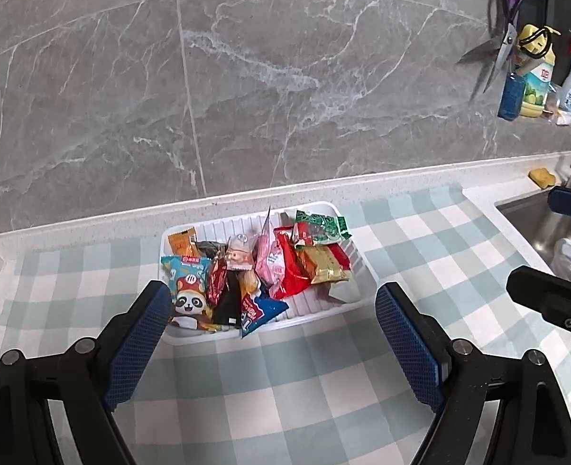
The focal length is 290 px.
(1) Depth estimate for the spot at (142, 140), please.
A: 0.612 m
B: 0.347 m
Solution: B
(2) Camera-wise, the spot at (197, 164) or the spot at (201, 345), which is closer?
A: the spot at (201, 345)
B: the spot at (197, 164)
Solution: A
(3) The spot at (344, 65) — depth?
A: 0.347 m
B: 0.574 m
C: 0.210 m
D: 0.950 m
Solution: A
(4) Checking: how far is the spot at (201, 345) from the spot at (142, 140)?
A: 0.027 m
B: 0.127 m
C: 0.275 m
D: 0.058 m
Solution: C
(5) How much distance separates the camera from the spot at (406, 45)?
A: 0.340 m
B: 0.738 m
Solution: A
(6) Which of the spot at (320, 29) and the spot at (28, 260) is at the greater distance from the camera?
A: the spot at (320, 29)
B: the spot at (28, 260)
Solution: B
